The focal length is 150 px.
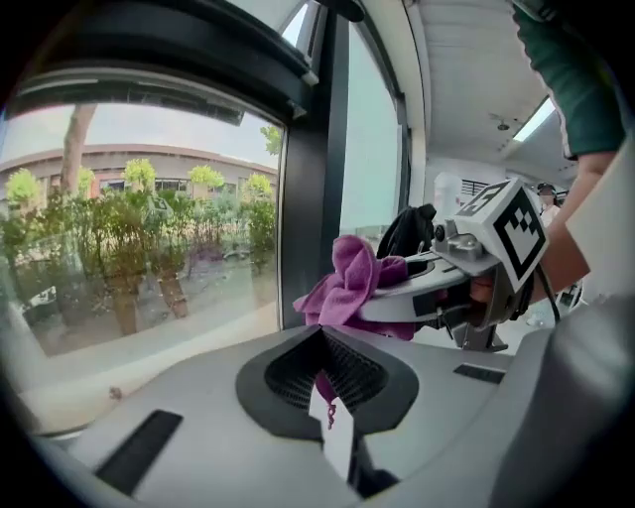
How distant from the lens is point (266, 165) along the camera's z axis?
0.998 ft

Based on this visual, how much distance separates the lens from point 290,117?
27.0cm

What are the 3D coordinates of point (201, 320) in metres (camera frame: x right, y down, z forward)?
(-0.238, 0.139, 0.246)

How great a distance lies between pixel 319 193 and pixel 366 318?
236 millimetres

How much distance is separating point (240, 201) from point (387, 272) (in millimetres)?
296

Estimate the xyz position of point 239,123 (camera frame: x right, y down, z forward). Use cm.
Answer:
(-16.1, -26.6, 22.9)

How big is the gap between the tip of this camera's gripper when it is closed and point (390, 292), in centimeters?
5.4

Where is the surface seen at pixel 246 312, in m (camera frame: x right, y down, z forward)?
(-0.176, 0.145, 0.334)

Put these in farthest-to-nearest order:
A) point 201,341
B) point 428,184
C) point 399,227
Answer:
point 428,184
point 399,227
point 201,341

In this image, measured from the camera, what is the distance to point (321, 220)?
284mm

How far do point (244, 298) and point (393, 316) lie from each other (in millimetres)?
325

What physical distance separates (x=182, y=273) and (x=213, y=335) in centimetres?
15.9

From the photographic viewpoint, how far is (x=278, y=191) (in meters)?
0.334

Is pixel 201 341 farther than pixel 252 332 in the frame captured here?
No

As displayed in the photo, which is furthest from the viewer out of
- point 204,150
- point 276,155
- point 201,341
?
point 276,155

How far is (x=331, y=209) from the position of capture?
298mm

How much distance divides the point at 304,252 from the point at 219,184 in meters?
0.218

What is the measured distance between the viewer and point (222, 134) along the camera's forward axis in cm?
21.2

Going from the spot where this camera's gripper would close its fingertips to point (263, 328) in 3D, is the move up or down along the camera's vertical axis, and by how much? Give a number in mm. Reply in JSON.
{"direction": "down", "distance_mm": 161}

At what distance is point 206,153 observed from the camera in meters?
0.203

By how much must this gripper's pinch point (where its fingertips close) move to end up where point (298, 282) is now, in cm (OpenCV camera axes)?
(-5.5, 1.5, 23.4)

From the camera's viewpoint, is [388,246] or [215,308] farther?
[388,246]

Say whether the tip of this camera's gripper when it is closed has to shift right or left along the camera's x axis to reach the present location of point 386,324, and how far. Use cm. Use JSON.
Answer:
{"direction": "right", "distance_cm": 4.9}

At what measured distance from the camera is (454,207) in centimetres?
104.8

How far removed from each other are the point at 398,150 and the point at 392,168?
436mm

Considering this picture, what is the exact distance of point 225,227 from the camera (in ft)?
0.875

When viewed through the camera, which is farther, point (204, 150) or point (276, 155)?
point (276, 155)
